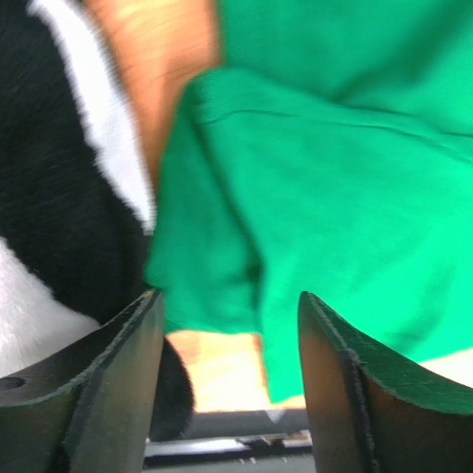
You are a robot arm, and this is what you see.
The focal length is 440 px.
Q: How far left or right of the fingertips is the green cloth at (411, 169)?
A: right: 8.6 centimetres
Q: How far forward must the end effector still travel before its fingertips draw level with the green cloth?
A: 8.4 centimetres
